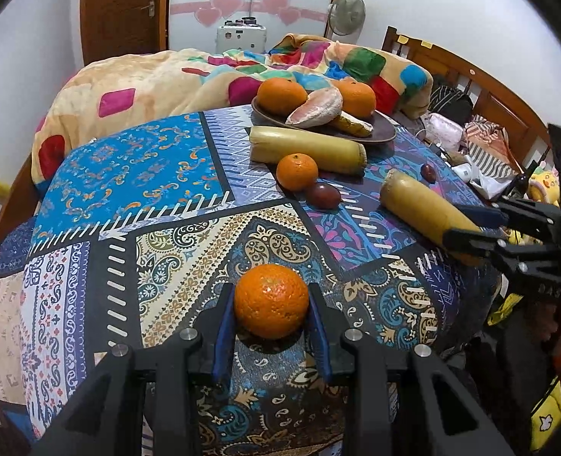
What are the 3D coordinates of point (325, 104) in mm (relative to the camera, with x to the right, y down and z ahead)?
(52, -140, 237)

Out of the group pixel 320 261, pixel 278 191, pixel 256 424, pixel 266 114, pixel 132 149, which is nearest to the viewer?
pixel 256 424

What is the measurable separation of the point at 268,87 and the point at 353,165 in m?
0.15

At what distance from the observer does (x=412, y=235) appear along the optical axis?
0.563 feet

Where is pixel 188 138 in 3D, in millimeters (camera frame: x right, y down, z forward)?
(-103, -102, 238)

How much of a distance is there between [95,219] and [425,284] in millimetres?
257

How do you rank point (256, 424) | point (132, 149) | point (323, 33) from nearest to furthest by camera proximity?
point (256, 424), point (132, 149), point (323, 33)

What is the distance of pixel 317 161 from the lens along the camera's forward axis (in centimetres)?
20.0

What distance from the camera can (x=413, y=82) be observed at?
53.9 centimetres

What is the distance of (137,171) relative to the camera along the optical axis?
0.631 feet

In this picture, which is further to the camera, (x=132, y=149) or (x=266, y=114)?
(x=266, y=114)

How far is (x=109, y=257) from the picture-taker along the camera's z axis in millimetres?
129

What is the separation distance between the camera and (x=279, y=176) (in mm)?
183

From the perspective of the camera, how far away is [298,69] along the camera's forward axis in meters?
0.60

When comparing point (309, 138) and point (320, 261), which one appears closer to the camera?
point (320, 261)

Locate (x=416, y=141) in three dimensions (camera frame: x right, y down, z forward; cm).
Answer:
(21.8, -13.8, 31.1)

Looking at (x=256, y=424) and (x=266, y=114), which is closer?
(x=256, y=424)

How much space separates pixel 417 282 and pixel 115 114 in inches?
22.98

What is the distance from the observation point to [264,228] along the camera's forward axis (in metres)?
0.16

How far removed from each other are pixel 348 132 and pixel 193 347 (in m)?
0.28

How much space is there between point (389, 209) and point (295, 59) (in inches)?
40.68

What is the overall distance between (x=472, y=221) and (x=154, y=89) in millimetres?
603

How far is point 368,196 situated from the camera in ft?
0.65
